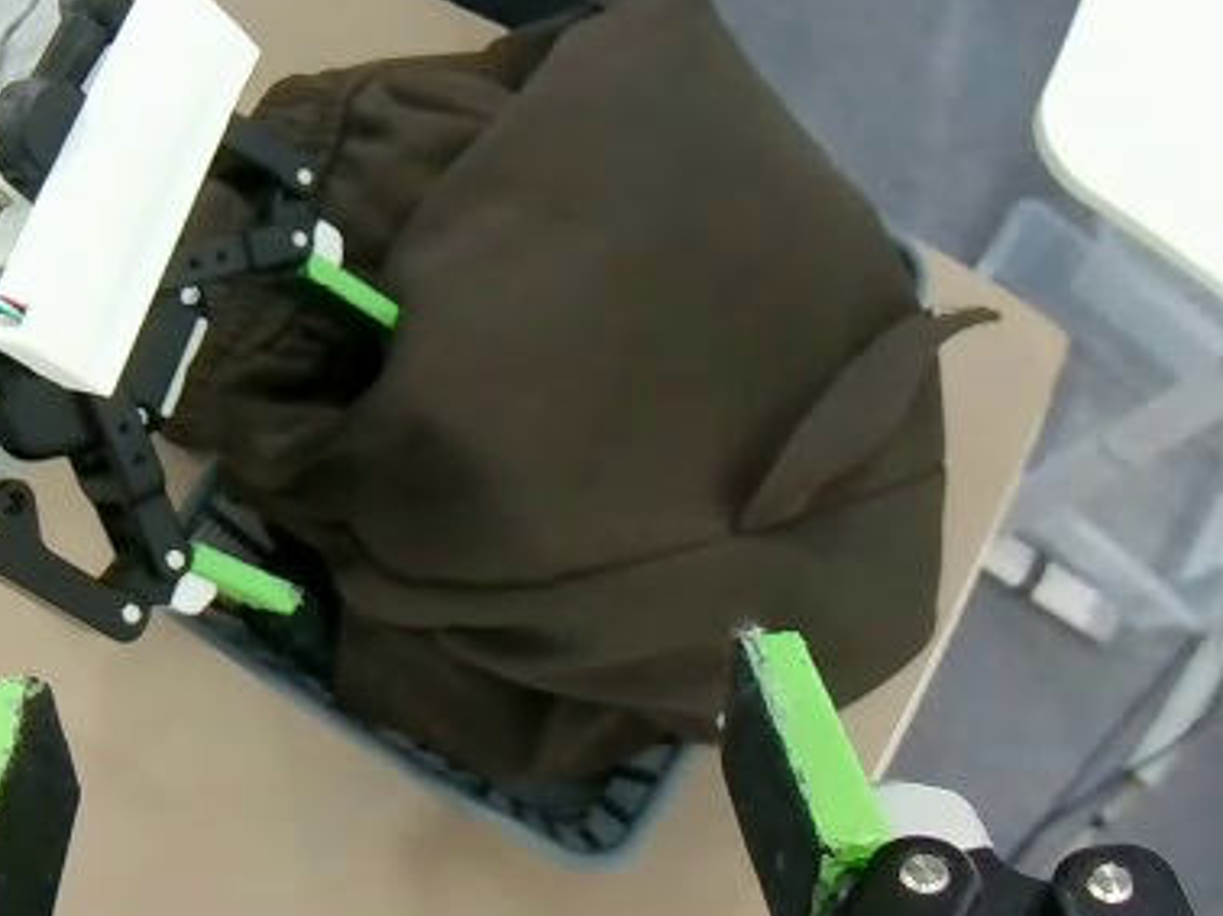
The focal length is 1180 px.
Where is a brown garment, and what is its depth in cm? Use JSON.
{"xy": [648, 428], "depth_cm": 36.7}
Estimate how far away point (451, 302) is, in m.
0.357
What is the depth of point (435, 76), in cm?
43.3
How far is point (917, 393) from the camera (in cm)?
39.4
